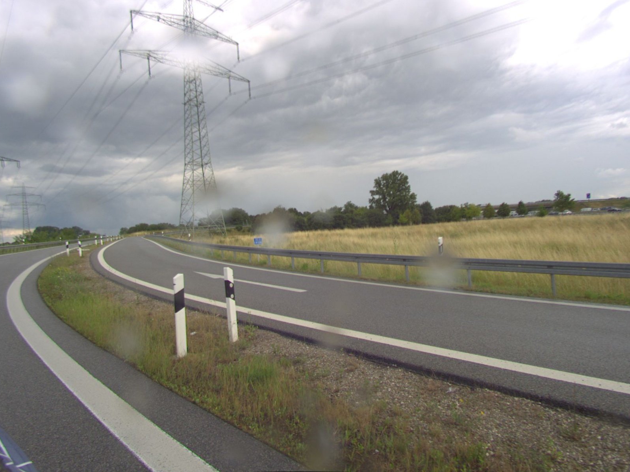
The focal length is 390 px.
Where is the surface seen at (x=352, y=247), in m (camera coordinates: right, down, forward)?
(2.79, 0.81, 28.91)

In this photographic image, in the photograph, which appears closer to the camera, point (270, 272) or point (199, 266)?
point (270, 272)

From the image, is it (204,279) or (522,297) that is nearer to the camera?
(522,297)

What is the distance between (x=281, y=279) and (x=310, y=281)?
3.48 feet

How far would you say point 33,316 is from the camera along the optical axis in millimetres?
7895

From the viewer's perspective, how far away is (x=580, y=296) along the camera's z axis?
9.30m

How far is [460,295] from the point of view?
374 inches

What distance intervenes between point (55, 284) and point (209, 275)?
5042mm

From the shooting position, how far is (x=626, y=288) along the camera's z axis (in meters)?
11.1

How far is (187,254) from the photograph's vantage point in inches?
1146

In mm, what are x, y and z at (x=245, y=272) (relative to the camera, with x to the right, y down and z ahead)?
(-2774, 1433, 15628)

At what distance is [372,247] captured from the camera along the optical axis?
28.7 m

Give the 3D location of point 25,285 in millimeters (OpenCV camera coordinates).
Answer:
(-10112, 1684, 13448)

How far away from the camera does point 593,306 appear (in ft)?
25.8

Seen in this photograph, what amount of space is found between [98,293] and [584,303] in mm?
11912

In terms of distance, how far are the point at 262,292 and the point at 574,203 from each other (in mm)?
89838

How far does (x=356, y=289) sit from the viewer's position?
10585 millimetres

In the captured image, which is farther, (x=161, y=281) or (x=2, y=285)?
(x=2, y=285)

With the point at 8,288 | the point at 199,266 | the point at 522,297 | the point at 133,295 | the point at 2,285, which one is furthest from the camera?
the point at 199,266

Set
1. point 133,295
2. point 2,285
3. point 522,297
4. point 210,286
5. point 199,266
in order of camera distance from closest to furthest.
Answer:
1. point 522,297
2. point 133,295
3. point 210,286
4. point 2,285
5. point 199,266

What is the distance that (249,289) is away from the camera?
10.7m

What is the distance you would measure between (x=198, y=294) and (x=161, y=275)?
5641 mm

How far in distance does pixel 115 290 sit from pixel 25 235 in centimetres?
6497
